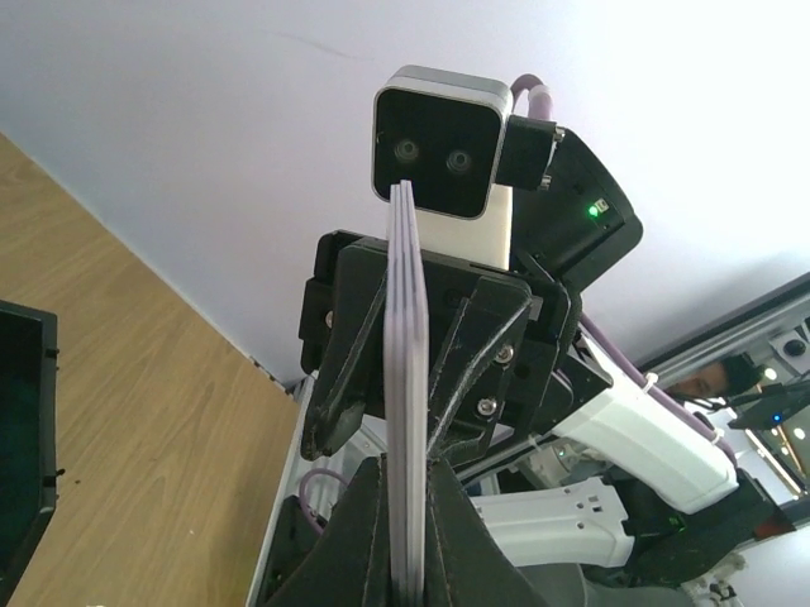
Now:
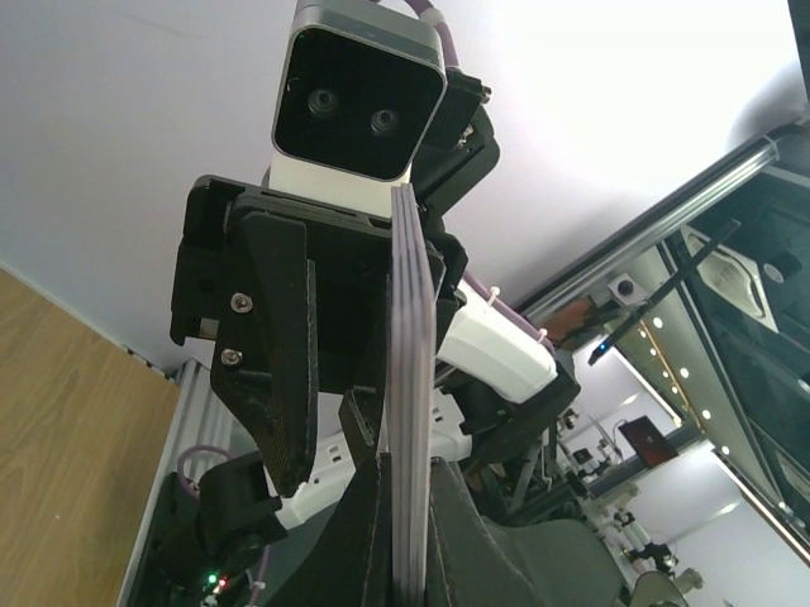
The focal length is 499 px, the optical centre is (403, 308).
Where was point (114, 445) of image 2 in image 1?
[241, 462]
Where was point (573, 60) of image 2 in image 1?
[765, 91]
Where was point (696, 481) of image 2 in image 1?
out of view
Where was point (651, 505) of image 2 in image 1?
[753, 583]
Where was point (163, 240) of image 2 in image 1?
[301, 258]
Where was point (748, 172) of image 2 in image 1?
out of view
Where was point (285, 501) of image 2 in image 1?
hidden
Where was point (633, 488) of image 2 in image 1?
[733, 560]
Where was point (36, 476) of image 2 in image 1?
[175, 487]
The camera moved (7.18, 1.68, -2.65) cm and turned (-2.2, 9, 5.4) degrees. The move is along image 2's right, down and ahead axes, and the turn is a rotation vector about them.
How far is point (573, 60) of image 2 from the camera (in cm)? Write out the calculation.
Same point in image 1: (765, 91)
Lens distortion: small
Corrected for the turn = (765, 91) rotated by (2.2, -9, -5.4) degrees = (642, 61)
Shift in x = 642 − 573 = 69 px
Pixels from centre = 642 − 403 = 239 px
Depth = (focal length × move right − pixels from centre × move ahead) ÷ shift = (499 × 7.18 − 239 × (-2.65)) ÷ 69 = (3582.82 − (-633.35)) ÷ 69 = 4216.17 ÷ 69 = 61.1 cm
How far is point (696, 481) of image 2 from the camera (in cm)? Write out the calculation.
Same point in image 1: out of view, so can't triangulate
Depth by eye ≈ 343.8 cm
